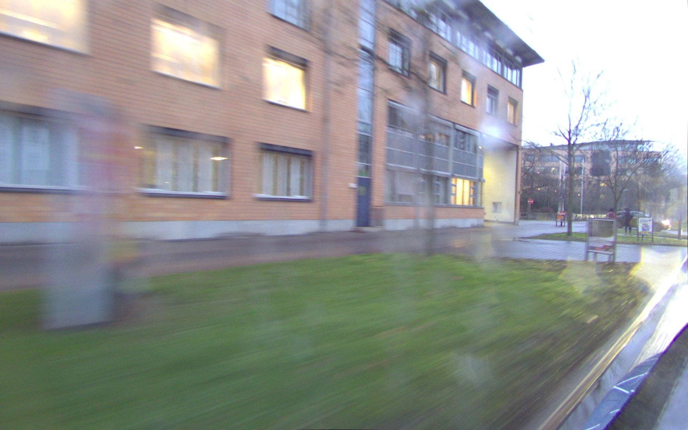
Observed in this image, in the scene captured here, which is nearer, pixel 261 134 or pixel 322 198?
pixel 261 134

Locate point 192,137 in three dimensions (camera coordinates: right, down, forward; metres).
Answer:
(-4.79, -2.32, 11.65)

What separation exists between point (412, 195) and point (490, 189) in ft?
50.3

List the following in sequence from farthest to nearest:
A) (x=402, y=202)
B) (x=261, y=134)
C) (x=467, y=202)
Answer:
(x=467, y=202)
(x=402, y=202)
(x=261, y=134)

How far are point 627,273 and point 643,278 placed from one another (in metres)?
0.53

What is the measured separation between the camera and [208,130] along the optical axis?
11.8 m

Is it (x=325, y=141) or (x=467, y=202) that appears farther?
(x=467, y=202)

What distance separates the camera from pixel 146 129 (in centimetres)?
1058

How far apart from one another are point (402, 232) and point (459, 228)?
227 inches

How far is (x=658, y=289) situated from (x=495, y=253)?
4.50 metres

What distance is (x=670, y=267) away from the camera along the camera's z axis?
9124mm

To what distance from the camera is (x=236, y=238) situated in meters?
11.7

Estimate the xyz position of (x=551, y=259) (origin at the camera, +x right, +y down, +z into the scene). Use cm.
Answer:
(581, 128, 973)

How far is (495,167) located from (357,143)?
1858 centimetres

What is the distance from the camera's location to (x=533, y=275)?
752cm

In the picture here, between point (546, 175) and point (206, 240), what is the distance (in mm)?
45428

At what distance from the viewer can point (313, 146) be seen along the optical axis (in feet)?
48.5

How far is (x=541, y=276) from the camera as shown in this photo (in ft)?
24.3

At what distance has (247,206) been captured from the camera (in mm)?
12830

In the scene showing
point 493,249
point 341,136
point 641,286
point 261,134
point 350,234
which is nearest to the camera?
point 641,286

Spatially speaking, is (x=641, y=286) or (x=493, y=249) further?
(x=493, y=249)

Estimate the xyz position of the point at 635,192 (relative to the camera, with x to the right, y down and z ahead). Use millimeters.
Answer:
(35951, -2181, 43126)

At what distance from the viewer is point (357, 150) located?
59.9ft
